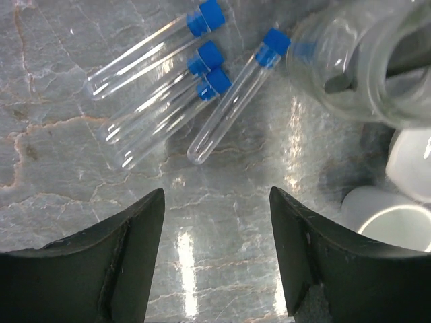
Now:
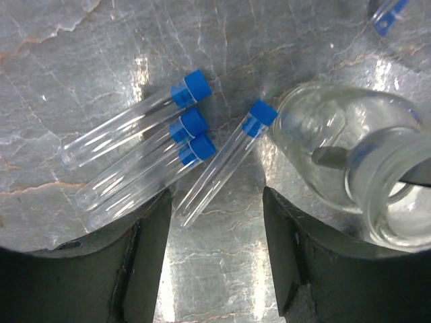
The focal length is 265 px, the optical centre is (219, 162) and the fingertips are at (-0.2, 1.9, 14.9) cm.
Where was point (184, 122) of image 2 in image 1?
[200, 53]
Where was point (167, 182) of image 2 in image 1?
[183, 118]
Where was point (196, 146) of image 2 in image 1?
[213, 79]
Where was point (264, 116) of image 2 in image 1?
[276, 43]
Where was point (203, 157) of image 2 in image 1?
[219, 91]
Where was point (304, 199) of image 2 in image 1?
[318, 139]
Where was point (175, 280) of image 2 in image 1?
[191, 222]
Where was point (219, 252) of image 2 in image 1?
[232, 194]
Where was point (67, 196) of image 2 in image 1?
[91, 131]
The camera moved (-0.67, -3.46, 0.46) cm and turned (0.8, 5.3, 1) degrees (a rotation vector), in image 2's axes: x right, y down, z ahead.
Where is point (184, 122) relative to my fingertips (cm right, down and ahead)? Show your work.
Match in image 1: (200, 53)
Lens distortion: small
Without the rotation = (200, 53) rotated by (-0.8, -5.3, -1) degrees = (173, 57)
Parallax in y = 57 − 122 = -65 px
Pixels from centre = 57 − 162 = -105 px
Depth = (focal length × move down − pixels from centre × move ahead) ÷ parallax = (265 × (-3.46) − (-105) × 0.46) ÷ (-65) = (-916.9 − (-48.3)) ÷ (-65) = -868.6 ÷ (-65) = 13.4 cm
Right of the camera = (x − centre x) × depth ÷ focal length = (184 − 219) × 13.4 ÷ 265 = -1.8 cm
Down from the camera = (y − centre y) × depth ÷ focal length = (122 − 162) × 13.4 ÷ 265 = -2.0 cm
Offset = (right, down, depth) − fingertips = (-1.8, -2.0, 13.4) − (-0.2, 1.9, 14.9) = (-1.6, -3.9, -1.5) cm
Between the fingers? no
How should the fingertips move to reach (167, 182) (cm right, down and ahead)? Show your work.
Match in image 1: (183, 118)
Lens distortion: small
Without the rotation = (183, 118) rotated by (-0.8, -5.3, -1) degrees = (157, 122)
Parallax in y = 122 − 182 = -60 px
Pixels from centre = 122 − 162 = -40 px
Depth = (focal length × move down − pixels from centre × move ahead) ÷ parallax = (265 × (-3.46) − (-40) × 0.46) ÷ (-60) = (-916.9 − (-18.4)) ÷ (-60) = -898.5 ÷ (-60) = 15.0 cm
Right of the camera = (x − centre x) × depth ÷ focal length = (167 − 219) × 15.0 ÷ 265 = -2.9 cm
Down from the camera = (y − centre y) × depth ÷ focal length = (182 − 162) × 15.0 ÷ 265 = 1.1 cm
Offset = (right, down, depth) − fingertips = (-2.9, 1.1, 15.0) − (-0.2, 1.9, 14.9) = (-2.7, -0.8, 0.1) cm
Between the fingers? maybe
